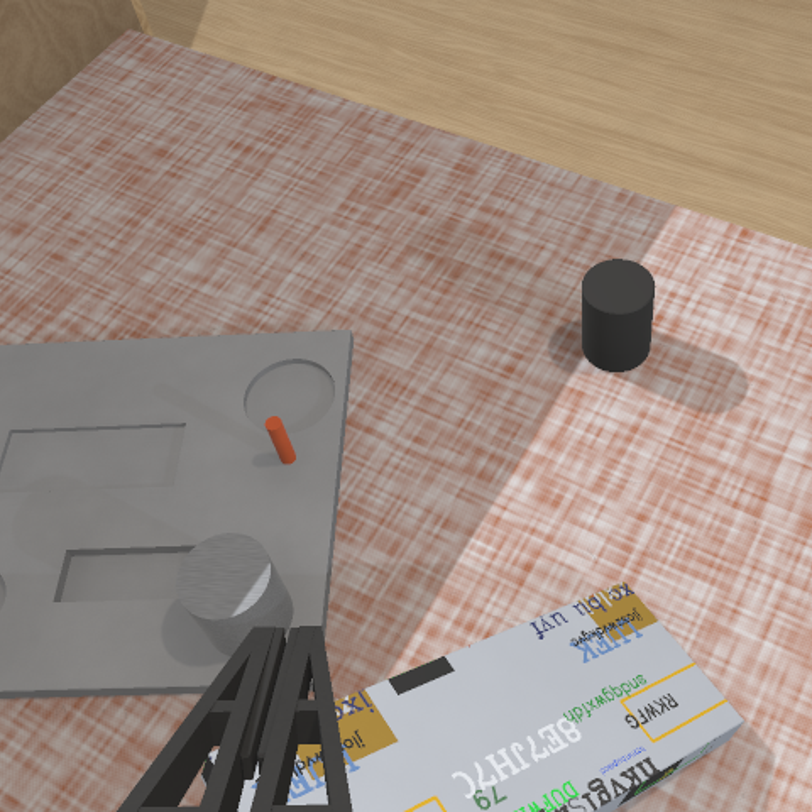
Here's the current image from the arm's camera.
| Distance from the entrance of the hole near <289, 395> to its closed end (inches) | 0.2 in |
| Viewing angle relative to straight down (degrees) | 36 degrees |
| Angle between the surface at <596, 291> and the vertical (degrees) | 89 degrees |
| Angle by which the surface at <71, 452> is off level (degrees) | 0 degrees |
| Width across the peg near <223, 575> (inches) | 1.7 in |
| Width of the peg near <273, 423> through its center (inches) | 0.3 in |
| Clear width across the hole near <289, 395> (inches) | 2.0 in |
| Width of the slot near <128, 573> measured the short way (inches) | 1.1 in |
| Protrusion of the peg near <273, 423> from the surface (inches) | 1.3 in |
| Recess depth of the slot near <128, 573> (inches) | 0.3 in |
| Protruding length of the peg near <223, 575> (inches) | 1.8 in |
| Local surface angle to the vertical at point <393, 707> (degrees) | 62 degrees |
